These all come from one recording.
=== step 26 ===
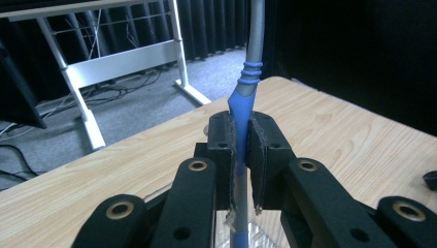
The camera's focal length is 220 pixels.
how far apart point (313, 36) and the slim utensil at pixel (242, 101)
127.2 centimeters
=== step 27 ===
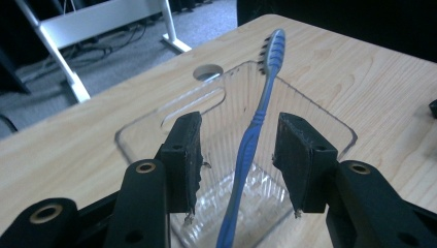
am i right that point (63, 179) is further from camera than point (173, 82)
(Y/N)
N
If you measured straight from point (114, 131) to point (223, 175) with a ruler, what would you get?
16.1 centimeters
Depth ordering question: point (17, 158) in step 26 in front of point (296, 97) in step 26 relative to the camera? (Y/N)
N
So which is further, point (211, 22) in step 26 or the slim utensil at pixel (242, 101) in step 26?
point (211, 22) in step 26
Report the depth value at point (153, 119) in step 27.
13.9 centimeters
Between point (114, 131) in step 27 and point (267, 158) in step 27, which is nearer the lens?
point (267, 158) in step 27
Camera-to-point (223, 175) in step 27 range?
22.6 centimeters
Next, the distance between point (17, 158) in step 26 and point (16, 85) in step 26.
40.3 centimeters
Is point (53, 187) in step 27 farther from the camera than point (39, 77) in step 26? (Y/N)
N
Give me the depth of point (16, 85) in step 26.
118.7 centimeters
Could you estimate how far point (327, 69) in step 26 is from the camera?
121.0 centimeters
